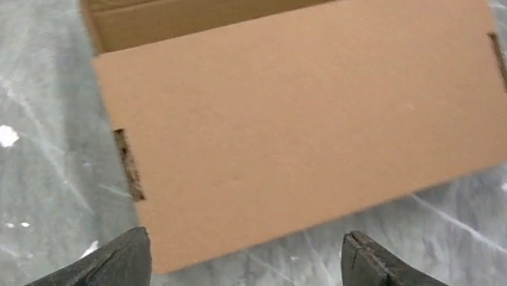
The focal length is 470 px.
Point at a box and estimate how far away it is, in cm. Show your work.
Location: (290, 89)
Opposite edges: (115, 132), (491, 19)
Size in the image = √((491 − 115)² + (132 − 19)²) = 393 px
Physical size ≈ 17.8 cm
Depth = focal length × physical size ÷ size in the image = 470 × 17.8 ÷ 393 = 21.3 cm
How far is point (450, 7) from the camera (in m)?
0.215
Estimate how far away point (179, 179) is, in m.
0.189
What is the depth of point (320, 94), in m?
0.201
